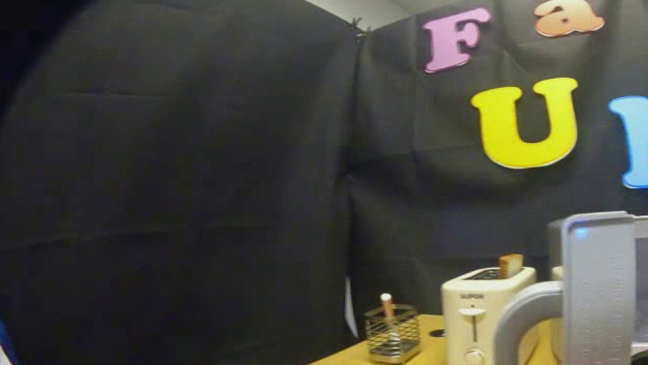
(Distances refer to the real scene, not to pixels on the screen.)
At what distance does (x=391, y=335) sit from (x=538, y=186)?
0.574 meters

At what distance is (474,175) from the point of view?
873 mm

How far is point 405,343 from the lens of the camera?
52.4 cm

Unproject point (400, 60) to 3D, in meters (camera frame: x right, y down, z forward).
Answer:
(0.232, -0.533, 1.195)

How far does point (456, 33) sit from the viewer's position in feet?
3.541

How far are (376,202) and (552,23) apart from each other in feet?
2.967

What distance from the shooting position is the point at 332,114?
1.163m

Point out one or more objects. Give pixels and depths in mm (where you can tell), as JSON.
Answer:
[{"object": "small wire basket", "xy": [393, 336]}, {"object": "cream toaster", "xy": [481, 315], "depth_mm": 378}]

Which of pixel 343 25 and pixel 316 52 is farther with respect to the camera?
pixel 343 25

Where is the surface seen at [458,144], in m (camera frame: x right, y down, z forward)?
(0.378, -0.138, 0.936)

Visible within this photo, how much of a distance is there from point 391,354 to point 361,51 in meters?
1.262

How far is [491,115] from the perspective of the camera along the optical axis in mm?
891

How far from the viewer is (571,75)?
29.51 inches

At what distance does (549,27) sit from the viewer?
840mm

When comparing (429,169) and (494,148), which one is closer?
(494,148)

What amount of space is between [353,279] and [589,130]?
866 millimetres

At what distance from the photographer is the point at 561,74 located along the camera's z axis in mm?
772

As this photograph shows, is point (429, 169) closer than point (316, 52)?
Yes
